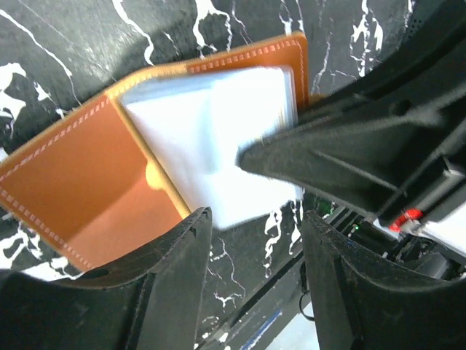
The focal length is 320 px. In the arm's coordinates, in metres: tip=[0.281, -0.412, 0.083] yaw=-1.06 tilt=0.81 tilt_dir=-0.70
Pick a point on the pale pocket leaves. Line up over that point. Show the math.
Pale pocket leaves: at (212, 131)
Where the gripper would land: (214, 186)
Error right in the picture ≈ 0.000 m
Error up in the picture ≈ 0.033 m
Picture right, in the arm's axes = (cos(yaw), sin(yaw)) = (cos(-1.06), sin(-1.06)) = (0.489, -0.872)
Picture up, in the arm's axes = (-sin(yaw), cos(yaw)) = (0.872, 0.489)
Move = error right * picture right + error up * picture up = 0.000 * (0.489, -0.872) + 0.033 * (0.872, 0.489) = (0.029, 0.016) m
New position = tip + move = (0.281, -0.412) + (0.029, 0.016) = (0.310, -0.396) m
Length of the move = sqrt(0.029^2 + 0.016^2) = 0.033 m
Lined up already (within 0.02 m)? 0.033 >= 0.02, so no
